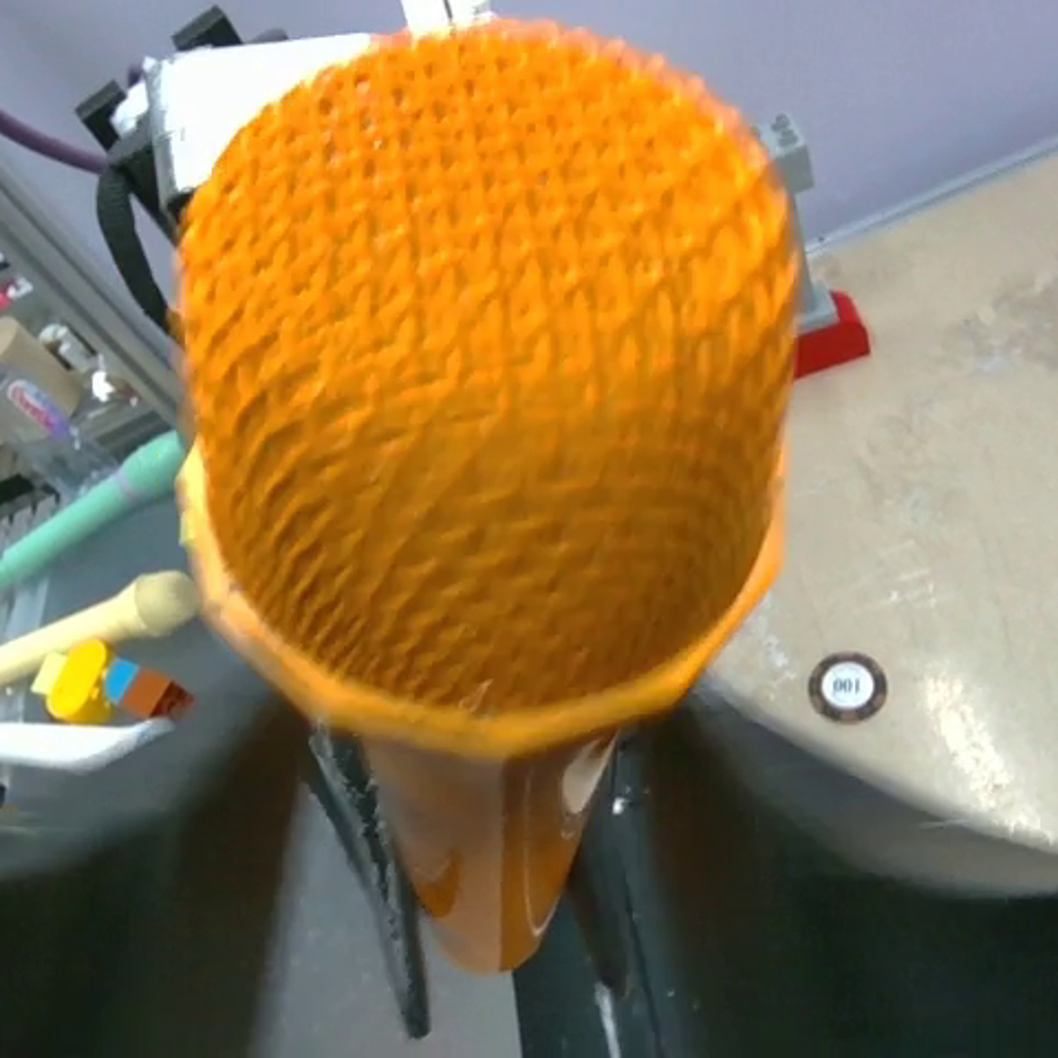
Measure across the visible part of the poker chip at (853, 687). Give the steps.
True span: about 3.8 cm
Opposite edges: (810, 687), (884, 687)
Span in the image = 884 - 810 = 74 px
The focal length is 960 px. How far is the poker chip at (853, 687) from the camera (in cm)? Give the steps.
Depth = focal length * true span / span in the image = 960 * 3.8 / 74 = 49.3 cm
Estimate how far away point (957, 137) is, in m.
0.700
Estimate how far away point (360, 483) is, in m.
0.067
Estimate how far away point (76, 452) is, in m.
0.860
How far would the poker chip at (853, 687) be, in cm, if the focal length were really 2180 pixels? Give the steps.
Depth = focal length * true span / span in the image = 2180 * 3.8 / 74 = 111.9 cm
